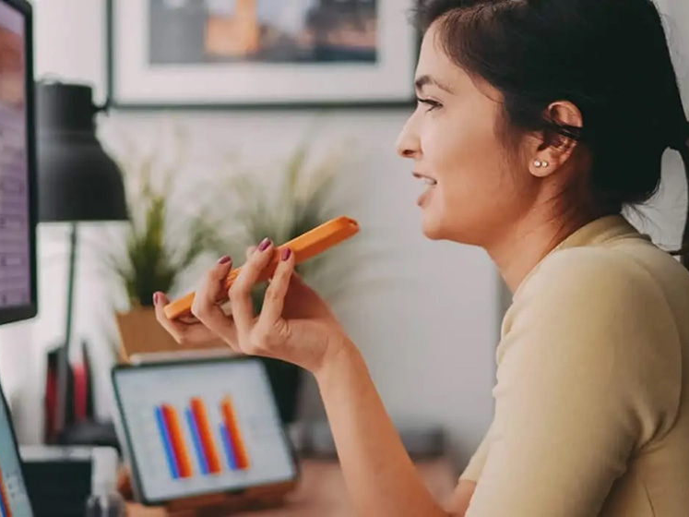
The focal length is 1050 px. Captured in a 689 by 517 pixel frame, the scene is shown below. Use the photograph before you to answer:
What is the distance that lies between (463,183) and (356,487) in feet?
1.13

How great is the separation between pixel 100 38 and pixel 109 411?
2.23 feet

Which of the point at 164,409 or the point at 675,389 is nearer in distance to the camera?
the point at 675,389

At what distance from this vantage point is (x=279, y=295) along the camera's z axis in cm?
101

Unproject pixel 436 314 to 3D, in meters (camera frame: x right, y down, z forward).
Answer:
(0.17, 0.10, 1.91)

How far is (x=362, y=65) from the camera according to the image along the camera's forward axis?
192 cm

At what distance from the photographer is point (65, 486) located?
1338 millimetres

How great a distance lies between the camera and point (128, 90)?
1.92m

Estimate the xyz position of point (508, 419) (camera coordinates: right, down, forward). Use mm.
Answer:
(121, 119, 776)

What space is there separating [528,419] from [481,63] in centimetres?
33

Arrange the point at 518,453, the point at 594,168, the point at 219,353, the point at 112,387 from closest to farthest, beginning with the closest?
the point at 518,453, the point at 594,168, the point at 112,387, the point at 219,353

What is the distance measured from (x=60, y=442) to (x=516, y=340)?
1083mm

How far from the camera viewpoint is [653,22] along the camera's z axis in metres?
0.89

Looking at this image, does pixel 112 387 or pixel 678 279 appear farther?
pixel 112 387

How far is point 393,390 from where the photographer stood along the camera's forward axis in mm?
1918

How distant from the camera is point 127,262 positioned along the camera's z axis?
6.01ft

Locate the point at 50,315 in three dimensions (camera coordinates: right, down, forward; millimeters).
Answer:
(-530, 102, 1903)

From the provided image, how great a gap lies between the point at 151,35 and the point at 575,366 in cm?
138

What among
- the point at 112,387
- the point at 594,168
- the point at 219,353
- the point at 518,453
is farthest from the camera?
the point at 219,353

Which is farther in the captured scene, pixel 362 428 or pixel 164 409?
pixel 164 409

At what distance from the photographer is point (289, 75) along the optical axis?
6.28ft

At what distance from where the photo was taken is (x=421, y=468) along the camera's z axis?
1.66 m

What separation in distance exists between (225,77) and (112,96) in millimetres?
210
